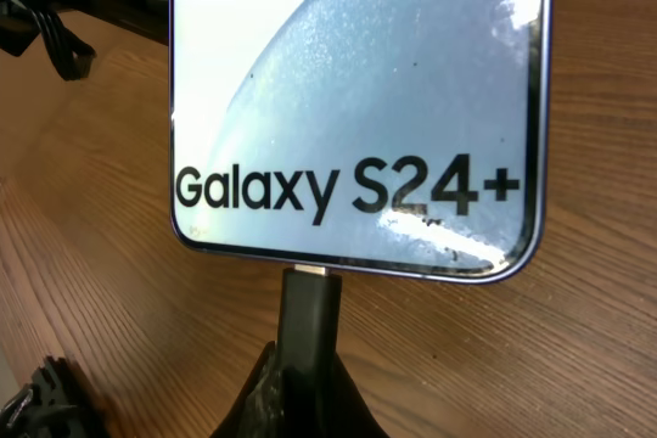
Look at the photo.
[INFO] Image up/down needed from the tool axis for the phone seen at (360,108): up
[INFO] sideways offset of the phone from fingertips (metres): 0.009 right
